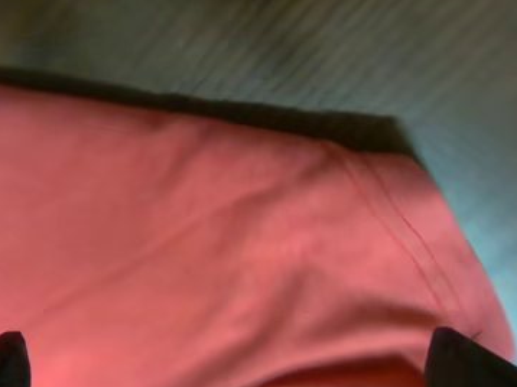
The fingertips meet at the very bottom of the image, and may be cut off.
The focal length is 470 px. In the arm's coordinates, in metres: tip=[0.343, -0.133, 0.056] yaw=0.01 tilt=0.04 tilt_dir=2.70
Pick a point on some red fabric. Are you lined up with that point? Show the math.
Red fabric: at (226, 266)
Going straight down, the gripper lands at: (232, 223)
Error right in the image ~ -0.002 m
Error up in the image ~ -0.017 m
Image right, in the arm's axes = (cos(yaw), sin(yaw)) = (cos(0.01), sin(0.01)) = (1.000, 0.010)
Image up, in the arm's axes = (-sin(yaw), cos(yaw)) = (-0.010, 1.000)
Move = error right * image right + error up * image up = -0.002 * (1.000, 0.010) + (-0.017) * (-0.010, 1.000) = (-0.002, -0.017) m
Goal = tip + move = (0.343, -0.133) + (-0.002, -0.017) = (0.341, -0.150) m
Distance to move = sqrt((-0.002)**2 + (-0.017)**2) = 0.017 m
Lined up (within 0.02 m)? 0.017 < 0.02, so yes
